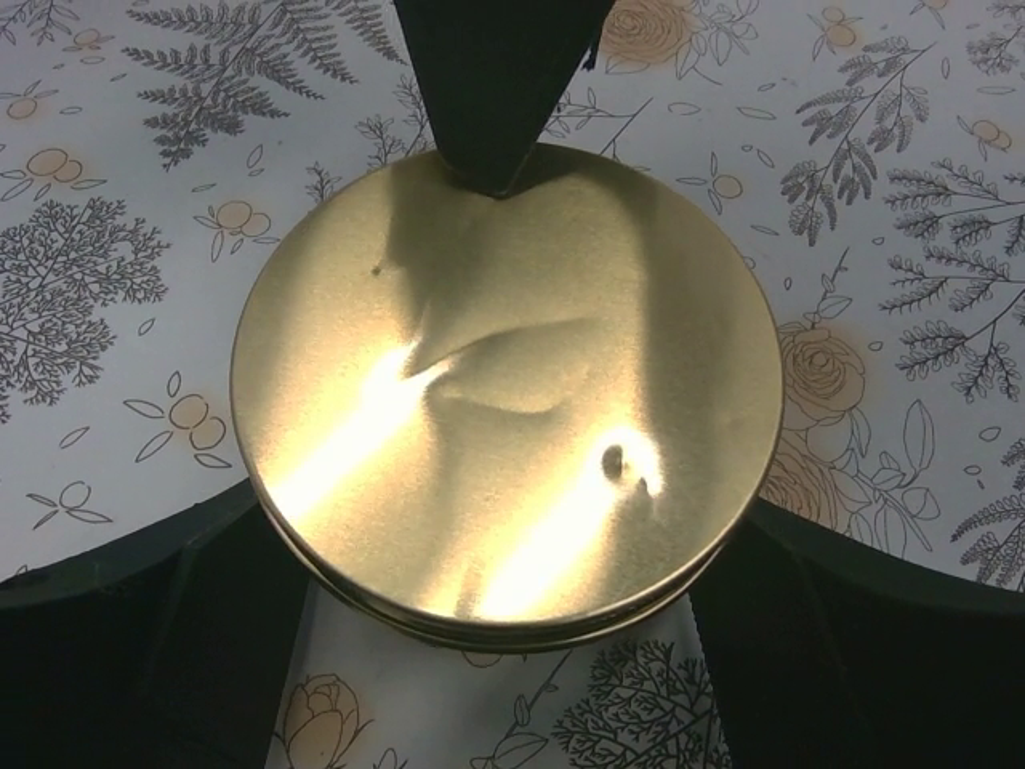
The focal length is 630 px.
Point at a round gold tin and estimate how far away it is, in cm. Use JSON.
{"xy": [506, 407], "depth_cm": 9.1}
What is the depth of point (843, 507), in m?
0.16
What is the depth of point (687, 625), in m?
0.14
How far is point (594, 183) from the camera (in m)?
0.11
